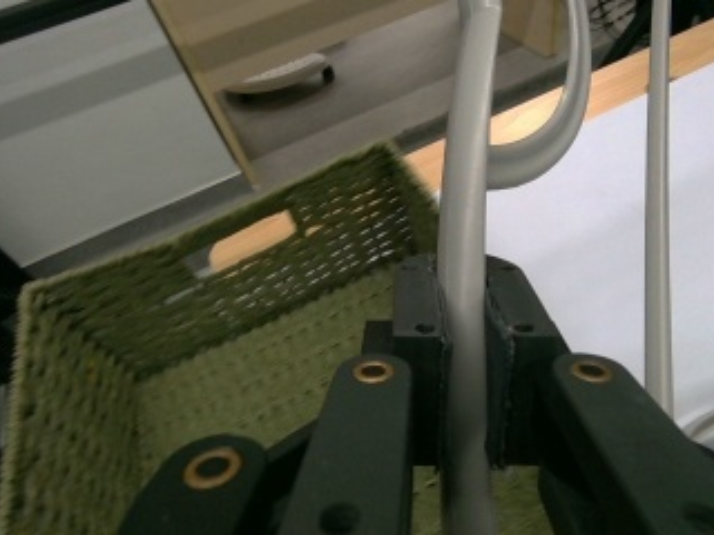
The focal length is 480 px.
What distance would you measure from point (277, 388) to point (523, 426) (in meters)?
0.303

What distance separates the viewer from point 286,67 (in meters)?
1.787

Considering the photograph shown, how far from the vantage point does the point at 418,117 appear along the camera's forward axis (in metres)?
1.596

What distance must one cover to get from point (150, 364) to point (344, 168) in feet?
0.706

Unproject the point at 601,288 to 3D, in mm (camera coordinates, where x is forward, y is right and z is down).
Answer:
(354, 188, 16)

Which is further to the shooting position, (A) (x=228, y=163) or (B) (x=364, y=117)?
(B) (x=364, y=117)

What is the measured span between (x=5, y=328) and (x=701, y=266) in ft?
4.624

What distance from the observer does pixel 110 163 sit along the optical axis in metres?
1.320

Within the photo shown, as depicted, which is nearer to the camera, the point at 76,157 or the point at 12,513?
the point at 12,513

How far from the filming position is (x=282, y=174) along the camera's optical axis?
155.3cm

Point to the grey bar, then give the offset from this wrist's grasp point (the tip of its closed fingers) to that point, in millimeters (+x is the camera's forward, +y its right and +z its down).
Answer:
(467, 168), offset (-22, 0, -25)

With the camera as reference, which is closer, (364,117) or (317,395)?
(317,395)

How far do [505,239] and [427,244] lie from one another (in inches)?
3.59

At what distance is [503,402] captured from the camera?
0.076 m

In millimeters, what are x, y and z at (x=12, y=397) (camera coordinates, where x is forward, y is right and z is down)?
(263, -175, 67)

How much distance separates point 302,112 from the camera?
1774 mm

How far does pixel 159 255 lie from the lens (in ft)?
1.108

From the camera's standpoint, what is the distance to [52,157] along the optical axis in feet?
4.117
